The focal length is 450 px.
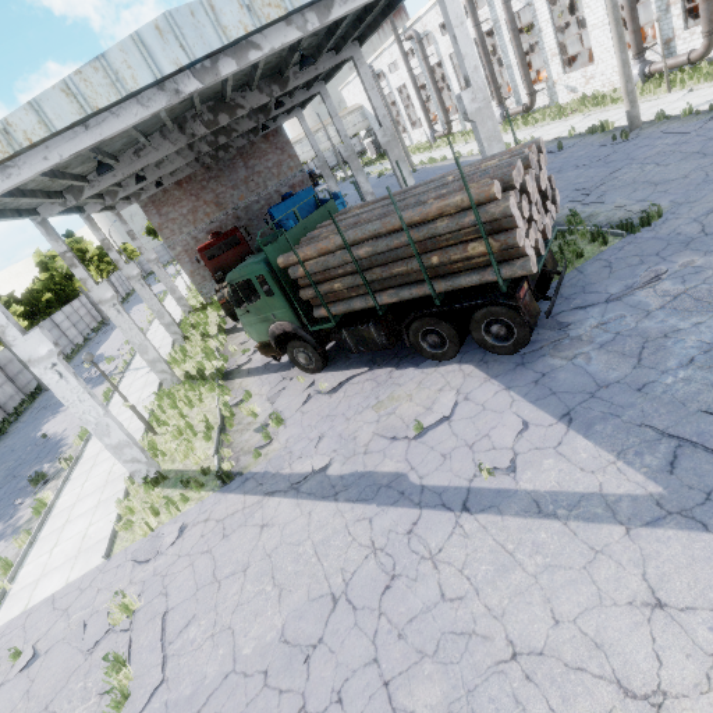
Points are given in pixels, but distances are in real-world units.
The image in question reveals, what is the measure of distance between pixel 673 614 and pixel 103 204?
24640mm

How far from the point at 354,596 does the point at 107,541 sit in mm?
7235

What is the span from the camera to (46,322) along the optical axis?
4063 centimetres

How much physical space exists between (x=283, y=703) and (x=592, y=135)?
81.7ft

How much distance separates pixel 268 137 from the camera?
29204mm

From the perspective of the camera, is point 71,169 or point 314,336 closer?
point 314,336

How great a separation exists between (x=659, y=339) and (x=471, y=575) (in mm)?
5393

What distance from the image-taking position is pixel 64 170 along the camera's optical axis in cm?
1346

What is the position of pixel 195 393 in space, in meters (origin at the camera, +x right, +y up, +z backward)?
(-6.05, -1.39, -16.87)

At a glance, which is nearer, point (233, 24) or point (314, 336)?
point (233, 24)

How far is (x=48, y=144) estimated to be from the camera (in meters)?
9.50

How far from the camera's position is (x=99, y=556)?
1050 cm

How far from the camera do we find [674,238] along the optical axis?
1033 centimetres

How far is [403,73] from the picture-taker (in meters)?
50.2

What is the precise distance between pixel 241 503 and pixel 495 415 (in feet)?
18.4

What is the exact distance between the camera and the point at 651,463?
5.99 metres

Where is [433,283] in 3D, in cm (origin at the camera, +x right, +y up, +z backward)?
(159, 150, -913)

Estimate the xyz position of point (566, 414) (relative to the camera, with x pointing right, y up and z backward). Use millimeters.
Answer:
(3504, -964, -7416)

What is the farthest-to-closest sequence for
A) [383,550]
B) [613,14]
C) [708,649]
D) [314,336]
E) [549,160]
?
1. [549,160]
2. [613,14]
3. [314,336]
4. [383,550]
5. [708,649]

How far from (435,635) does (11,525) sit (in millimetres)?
15166

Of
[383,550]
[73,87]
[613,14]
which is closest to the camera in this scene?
[383,550]

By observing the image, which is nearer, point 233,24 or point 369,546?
point 369,546

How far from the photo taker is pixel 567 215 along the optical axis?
13.7 m
